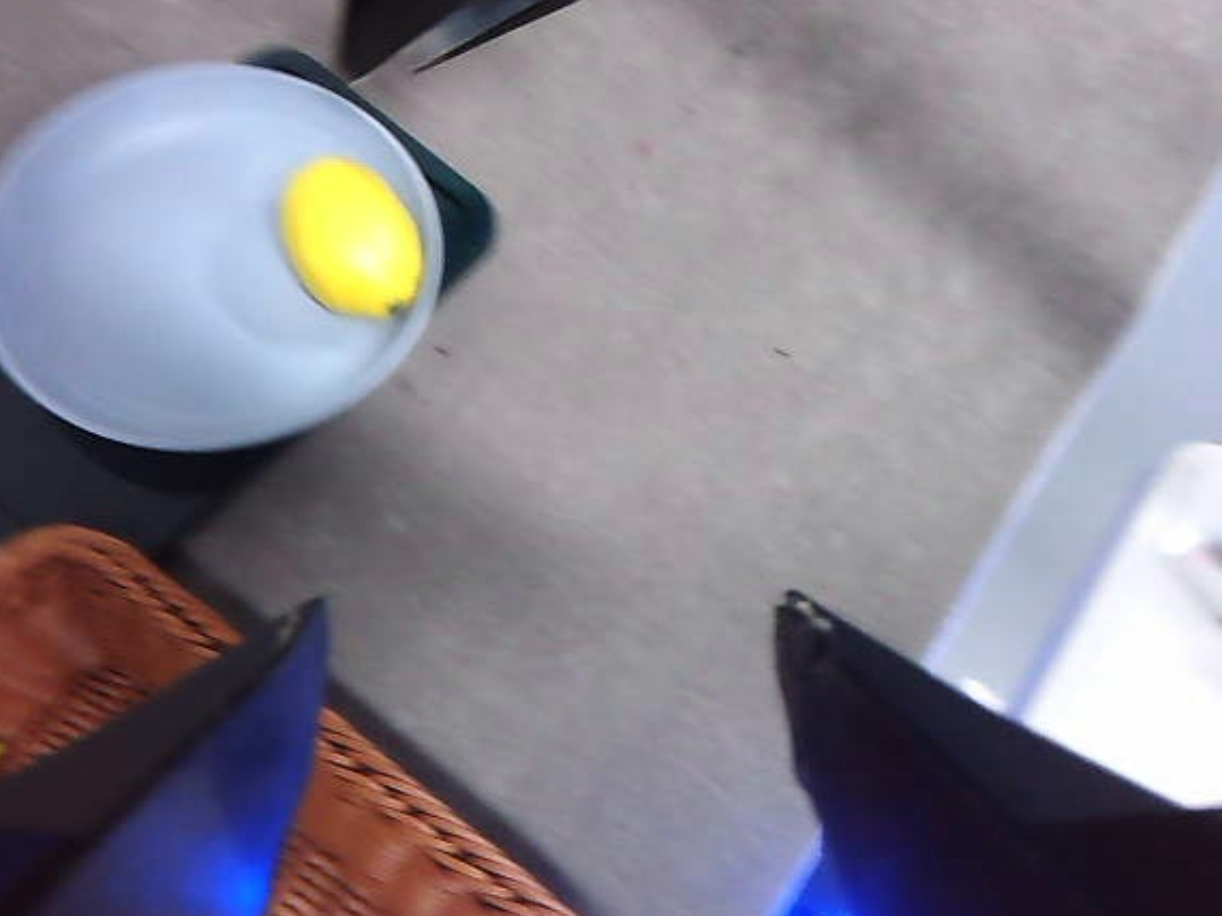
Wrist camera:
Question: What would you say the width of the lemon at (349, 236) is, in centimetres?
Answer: 5.9 cm

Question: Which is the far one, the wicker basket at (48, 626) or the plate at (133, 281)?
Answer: the plate

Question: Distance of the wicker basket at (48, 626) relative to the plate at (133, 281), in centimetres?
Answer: 17.0 cm

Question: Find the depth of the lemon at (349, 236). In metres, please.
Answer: 0.422 m

